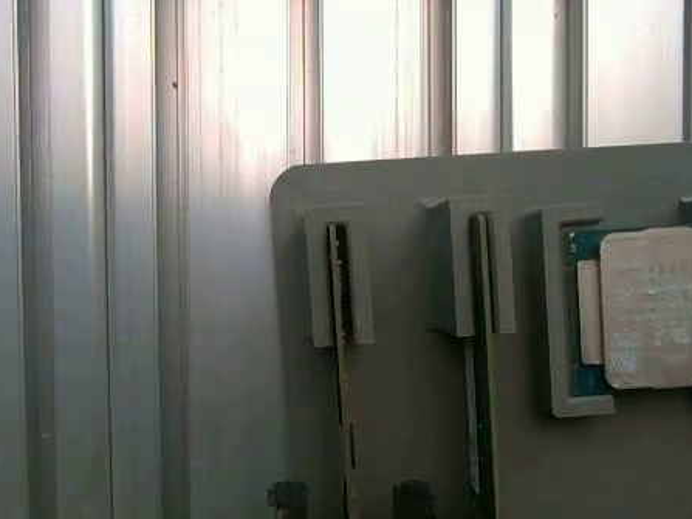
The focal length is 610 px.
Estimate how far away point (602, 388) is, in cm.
16.7
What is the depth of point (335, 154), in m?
0.18
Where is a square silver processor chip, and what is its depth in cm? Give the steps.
Pixel: (674, 333)
Edges: (668, 227), (675, 387)
Size in the image = √((675 - 668)² + (387 - 227)²) = 160 px
True size ≈ 4.3 cm
Depth = focal length · true size / size in the image = 610 · 4.3 / 160 = 16.4 cm
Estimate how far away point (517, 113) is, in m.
0.18
